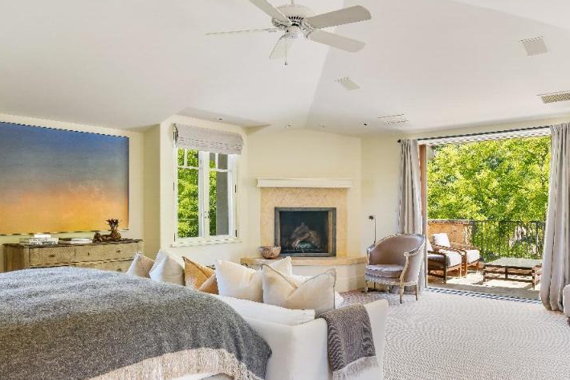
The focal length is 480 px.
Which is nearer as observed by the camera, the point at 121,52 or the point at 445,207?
the point at 121,52

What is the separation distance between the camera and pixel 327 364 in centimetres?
262

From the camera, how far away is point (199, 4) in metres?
4.03

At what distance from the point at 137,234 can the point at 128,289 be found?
4.23 m

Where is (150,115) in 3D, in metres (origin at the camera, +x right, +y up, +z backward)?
(-1.64, 0.91, -6.02)

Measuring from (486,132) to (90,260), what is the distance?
18.0ft

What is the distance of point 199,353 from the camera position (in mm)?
2203

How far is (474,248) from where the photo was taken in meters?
9.11

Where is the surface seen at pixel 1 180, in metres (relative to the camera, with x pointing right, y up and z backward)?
(-3.02, 0.09, -5.27)

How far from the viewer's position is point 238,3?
161 inches

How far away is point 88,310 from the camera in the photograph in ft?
6.68

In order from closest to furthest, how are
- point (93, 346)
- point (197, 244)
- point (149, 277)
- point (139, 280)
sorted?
point (93, 346)
point (139, 280)
point (149, 277)
point (197, 244)

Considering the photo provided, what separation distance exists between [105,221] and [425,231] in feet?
15.0

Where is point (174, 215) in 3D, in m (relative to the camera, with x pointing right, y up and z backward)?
(-1.46, -0.35, -6.43)

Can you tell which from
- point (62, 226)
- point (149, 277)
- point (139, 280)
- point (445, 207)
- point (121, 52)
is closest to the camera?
point (139, 280)

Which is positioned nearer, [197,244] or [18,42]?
[18,42]

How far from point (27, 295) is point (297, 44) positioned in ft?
11.6

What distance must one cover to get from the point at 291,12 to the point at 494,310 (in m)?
4.52

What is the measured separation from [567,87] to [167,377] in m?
5.02

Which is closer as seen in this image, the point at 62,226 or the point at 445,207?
the point at 62,226

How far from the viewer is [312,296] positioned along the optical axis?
281 centimetres

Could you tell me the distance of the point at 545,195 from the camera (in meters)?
12.1

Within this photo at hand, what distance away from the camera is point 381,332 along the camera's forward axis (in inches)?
123
